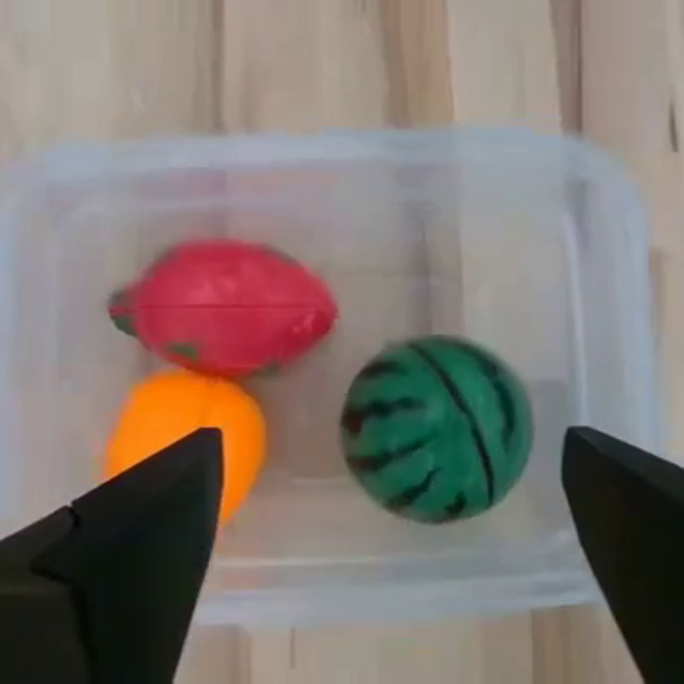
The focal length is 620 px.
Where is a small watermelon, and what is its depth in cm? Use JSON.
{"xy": [436, 426], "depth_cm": 17.8}
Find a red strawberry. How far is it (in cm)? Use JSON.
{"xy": [225, 303], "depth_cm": 19.1}
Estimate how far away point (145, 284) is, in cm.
18.9
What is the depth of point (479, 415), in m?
0.181
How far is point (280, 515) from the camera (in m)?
0.237
